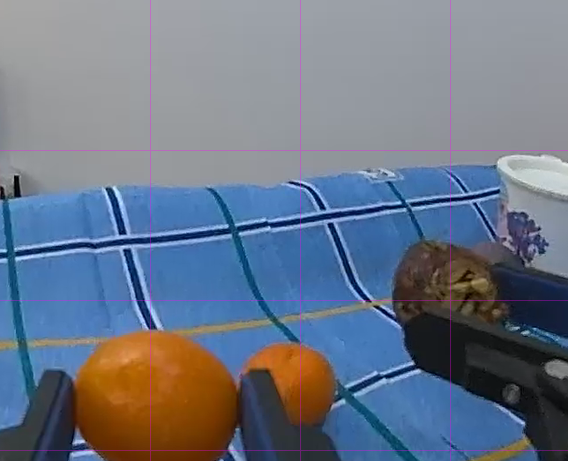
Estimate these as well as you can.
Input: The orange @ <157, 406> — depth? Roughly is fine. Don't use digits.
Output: one hundred eight millimetres
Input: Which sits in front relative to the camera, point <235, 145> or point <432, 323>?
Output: point <432, 323>
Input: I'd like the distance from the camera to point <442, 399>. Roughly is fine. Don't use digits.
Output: two hundred sixty-seven millimetres
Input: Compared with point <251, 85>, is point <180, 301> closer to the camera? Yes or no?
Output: yes
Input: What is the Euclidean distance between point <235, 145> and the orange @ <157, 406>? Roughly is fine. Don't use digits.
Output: one thousand three hundred seven millimetres
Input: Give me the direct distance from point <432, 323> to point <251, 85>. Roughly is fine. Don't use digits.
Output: one thousand two hundred fifty millimetres
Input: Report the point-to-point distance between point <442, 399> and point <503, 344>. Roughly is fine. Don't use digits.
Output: one hundred fifty-seven millimetres
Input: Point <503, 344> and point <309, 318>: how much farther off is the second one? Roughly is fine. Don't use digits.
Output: two hundred seventeen millimetres
